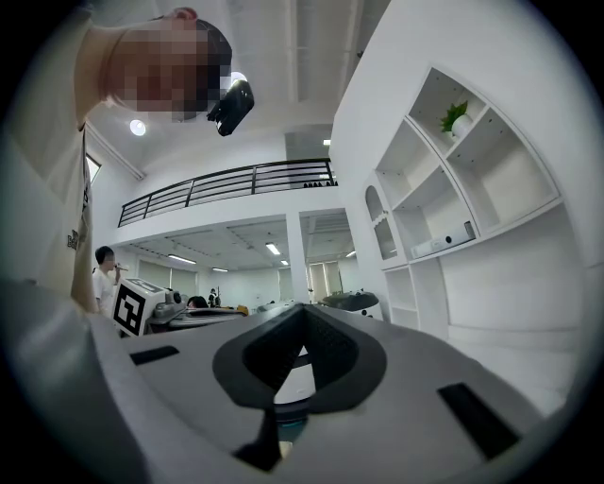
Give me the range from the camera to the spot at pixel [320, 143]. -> It's roughly 375.9 centimetres from the lens.
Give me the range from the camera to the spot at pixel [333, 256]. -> It's roughly 553.0 centimetres from the lens.
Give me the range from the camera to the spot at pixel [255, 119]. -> It's roughly 306.4 centimetres from the lens.
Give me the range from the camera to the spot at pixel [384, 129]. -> It's roughly 93.4 centimetres from the lens.
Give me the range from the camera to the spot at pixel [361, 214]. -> It's roughly 173.4 centimetres from the lens.
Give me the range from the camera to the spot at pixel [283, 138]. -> It's roughly 353.7 centimetres from the lens.
